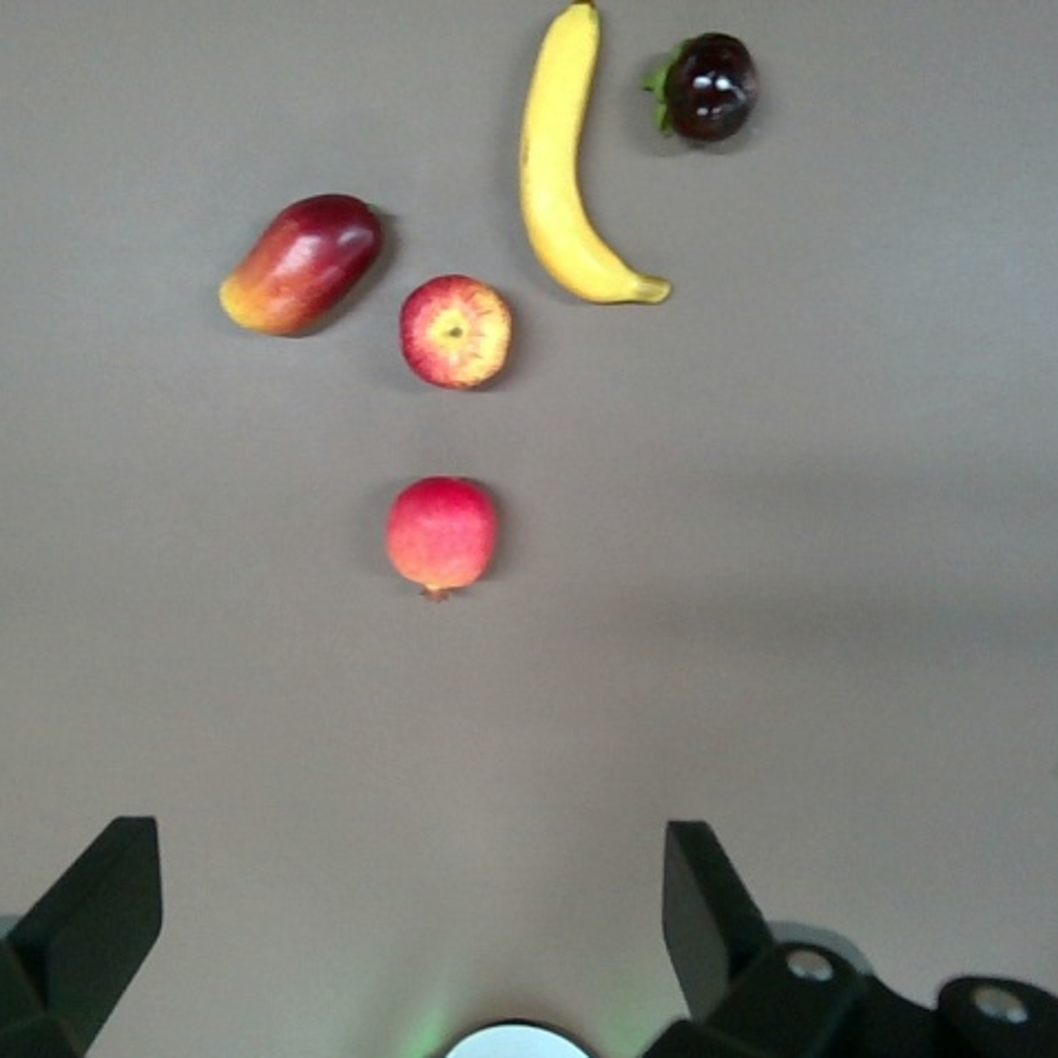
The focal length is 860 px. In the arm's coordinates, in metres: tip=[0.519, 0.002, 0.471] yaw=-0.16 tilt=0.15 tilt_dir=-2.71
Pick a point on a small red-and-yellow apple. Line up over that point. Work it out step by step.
Small red-and-yellow apple: at (454, 319)
Spot straight below the gripper: (529, 514)
Offset right in the picture ≈ -0.043 m
Offset up in the picture ≈ 0.136 m
Picture right, in the arm's axes = (cos(yaw), sin(yaw)) = (cos(-0.16), sin(-0.16)) = (0.987, -0.159)
Picture up, in the arm's axes = (-sin(yaw), cos(yaw)) = (0.159, 0.987)
Move = offset right * picture right + offset up * picture up = -0.043 * (0.987, -0.159) + 0.136 * (0.159, 0.987) = (-0.021, 0.141) m
New position = tip + move = (0.519, 0.002) + (-0.021, 0.141) = (0.498, 0.143) m
Length of the move = sqrt((-0.021)^2 + 0.141^2) = 0.143 m
Already lined up (within 0.02 m)? 0.143 >= 0.02, so no
